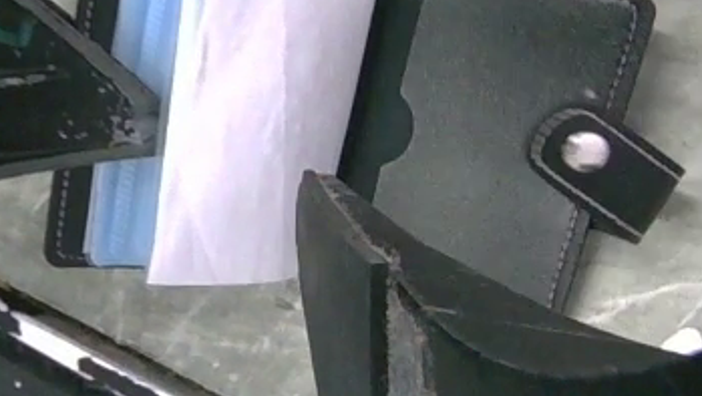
Q: what's the real distance the open card holder @ 505,91 to the spot at 109,282
Give it in cm.
A: 15.4 cm.
Q: Any idea how far the spot at 218,141 is from the spot at 433,356, in cm?
A: 16.6 cm.
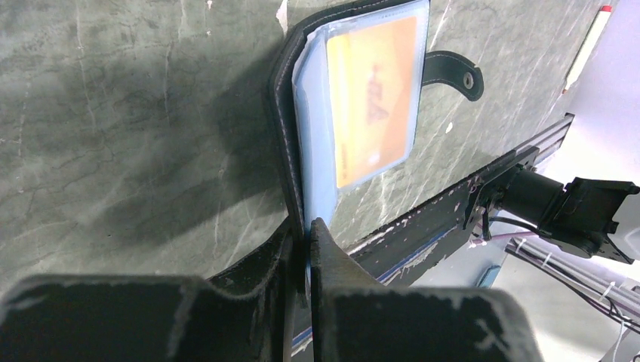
Q: what's the real distance the orange card @ 373,98 to the spot at 557,102
Give it in cm.
A: 45.5 cm.
Q: Any idea how far the spot at 135,142 is from the spot at 261,259, in cm?
A: 6.4 cm.
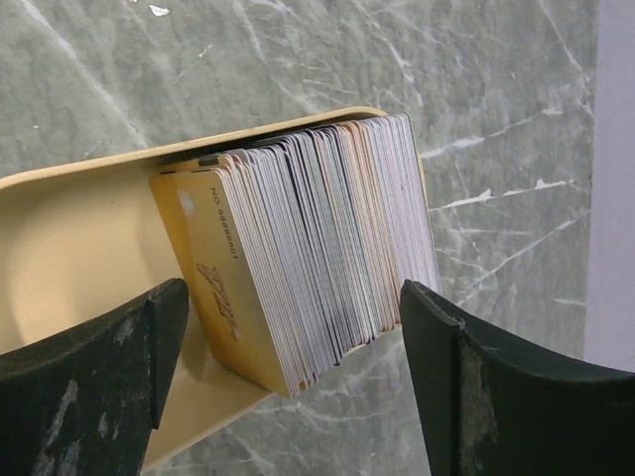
Q: what's the real distance the spot at 485,236 to the tan tray @ 31,258
Give it in cm.
A: 27.6 cm.
Q: Any idea how far the spot at 197,456 is from the spot at 372,289, in cm?
A: 11.7 cm.
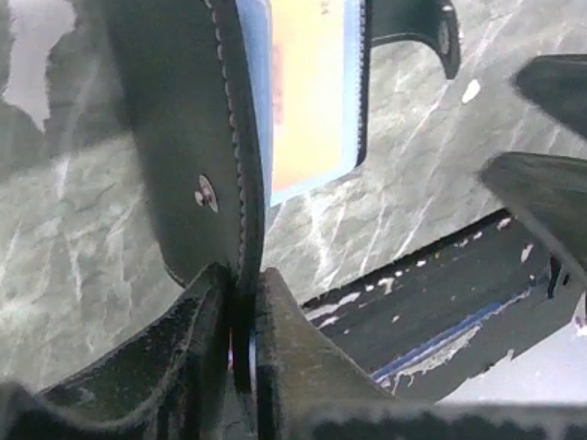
Q: what's the real distance the spot at 320,98 to the orange credit card @ 304,15
Give it in cm.
A: 2.8 cm.
Q: Any idea how far the spot at 87,290 is from the spot at 242,0, in cm?
A: 12.0 cm.
